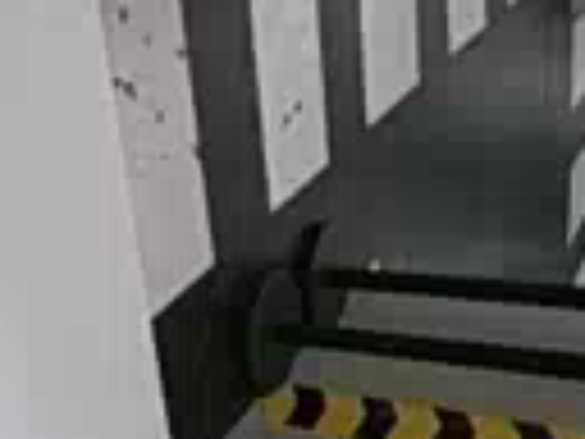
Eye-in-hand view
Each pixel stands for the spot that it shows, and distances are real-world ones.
The estimated distance from point (x=89, y=130) to point (x=518, y=331) is 8.8 ft.
Measured from the camera, point (x=340, y=176) is 10.2 ft away.
In this image, the depth of point (x=313, y=436) is roughly 8.9 ft.
